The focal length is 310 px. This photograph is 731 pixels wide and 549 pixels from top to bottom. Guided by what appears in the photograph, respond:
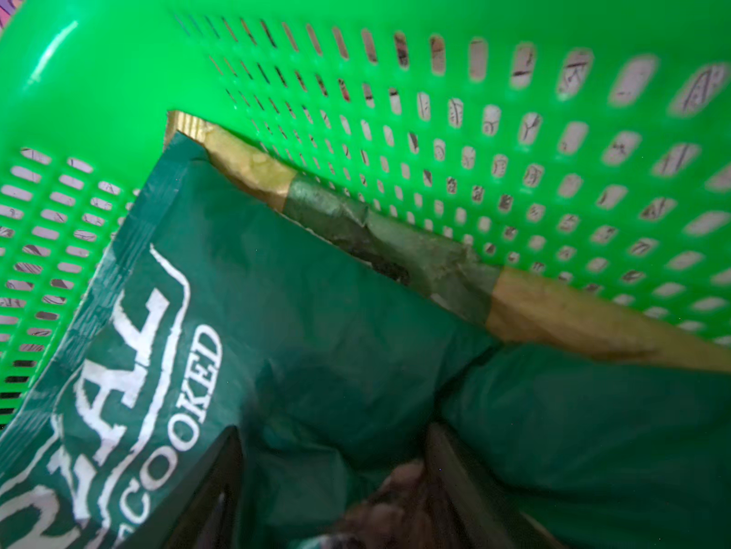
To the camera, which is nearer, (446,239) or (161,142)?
(446,239)

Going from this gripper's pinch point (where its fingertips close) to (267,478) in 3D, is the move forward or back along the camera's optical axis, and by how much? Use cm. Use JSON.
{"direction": "back", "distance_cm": 2.0}

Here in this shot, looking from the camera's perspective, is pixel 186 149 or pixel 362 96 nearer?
pixel 362 96

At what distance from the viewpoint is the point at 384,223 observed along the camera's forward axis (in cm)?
9.4

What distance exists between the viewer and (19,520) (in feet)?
0.306

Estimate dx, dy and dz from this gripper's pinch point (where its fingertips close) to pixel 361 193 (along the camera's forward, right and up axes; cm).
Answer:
(0.2, 0.7, 7.3)

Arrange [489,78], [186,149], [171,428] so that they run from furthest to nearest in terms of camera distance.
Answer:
[186,149] > [171,428] > [489,78]

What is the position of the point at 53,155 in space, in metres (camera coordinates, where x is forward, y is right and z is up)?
(0.101, -0.114, 0.040)

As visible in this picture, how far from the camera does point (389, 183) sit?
88 mm

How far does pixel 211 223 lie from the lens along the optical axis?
0.089 m

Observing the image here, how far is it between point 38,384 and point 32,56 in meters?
0.114

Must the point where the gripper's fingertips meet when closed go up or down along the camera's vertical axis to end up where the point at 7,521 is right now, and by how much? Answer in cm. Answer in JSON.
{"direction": "down", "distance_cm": 2.9}

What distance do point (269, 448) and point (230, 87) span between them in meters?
0.102

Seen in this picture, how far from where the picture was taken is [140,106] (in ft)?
0.353

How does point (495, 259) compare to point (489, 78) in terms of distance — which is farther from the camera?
point (495, 259)

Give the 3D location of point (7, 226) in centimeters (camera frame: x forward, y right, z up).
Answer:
(9.9, -13.0, 1.6)

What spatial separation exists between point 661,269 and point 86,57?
0.169 metres

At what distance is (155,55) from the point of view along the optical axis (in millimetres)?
98

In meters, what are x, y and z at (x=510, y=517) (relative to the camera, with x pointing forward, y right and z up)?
(0.059, 0.026, -0.041)

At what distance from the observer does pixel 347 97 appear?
0.251 ft

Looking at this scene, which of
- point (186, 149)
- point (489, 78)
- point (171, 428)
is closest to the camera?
point (489, 78)

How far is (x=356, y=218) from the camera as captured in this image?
0.097 m

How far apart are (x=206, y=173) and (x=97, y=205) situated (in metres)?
0.065

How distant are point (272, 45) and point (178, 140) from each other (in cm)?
5.6

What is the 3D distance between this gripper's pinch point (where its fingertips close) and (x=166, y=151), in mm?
114

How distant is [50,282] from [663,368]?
0.663 feet

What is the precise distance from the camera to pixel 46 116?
9.4 cm
